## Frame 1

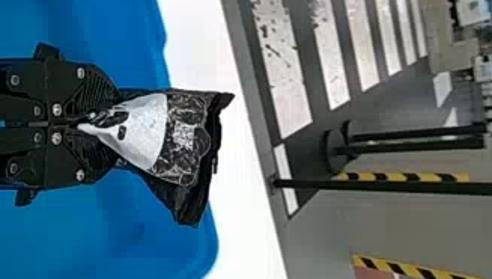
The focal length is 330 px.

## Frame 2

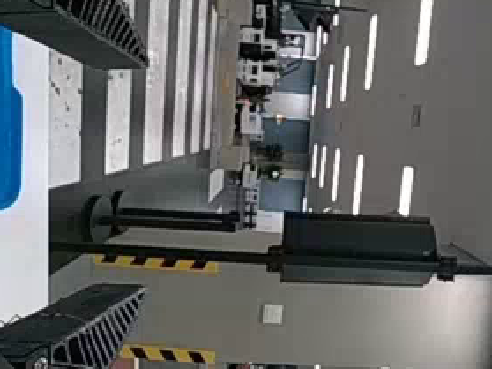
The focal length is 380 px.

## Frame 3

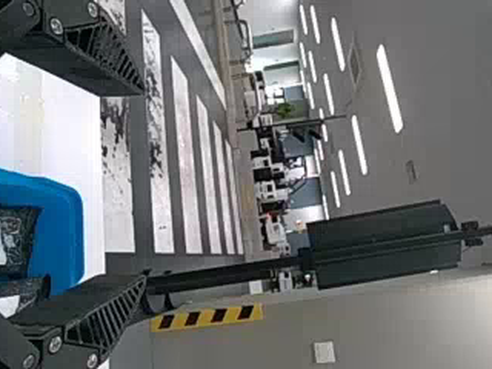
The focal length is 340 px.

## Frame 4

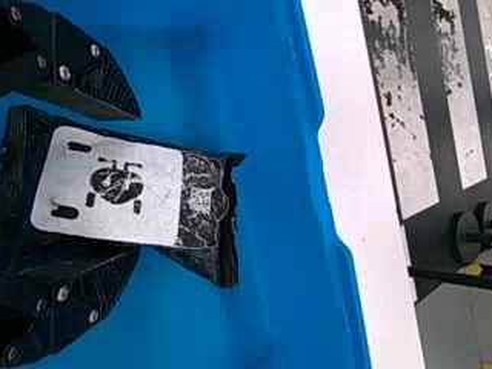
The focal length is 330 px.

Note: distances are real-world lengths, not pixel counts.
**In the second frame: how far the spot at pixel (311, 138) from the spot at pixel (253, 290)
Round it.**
It comes to 874 cm.

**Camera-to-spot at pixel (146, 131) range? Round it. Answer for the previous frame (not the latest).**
288 cm or so.

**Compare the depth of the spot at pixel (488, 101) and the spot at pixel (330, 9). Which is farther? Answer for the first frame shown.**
The more distant is the spot at pixel (488, 101).

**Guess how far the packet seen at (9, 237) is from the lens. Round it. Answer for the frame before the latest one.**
It's 41 cm away.

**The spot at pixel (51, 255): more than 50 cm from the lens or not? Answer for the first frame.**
No.

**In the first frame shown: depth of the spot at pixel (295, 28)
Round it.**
I'd say 217 cm.

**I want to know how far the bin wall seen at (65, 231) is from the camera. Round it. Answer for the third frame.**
The depth is 46 cm.

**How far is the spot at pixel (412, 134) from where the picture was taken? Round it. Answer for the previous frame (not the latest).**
I'd say 411 cm.

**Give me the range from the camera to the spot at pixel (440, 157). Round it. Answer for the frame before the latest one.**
343 cm.

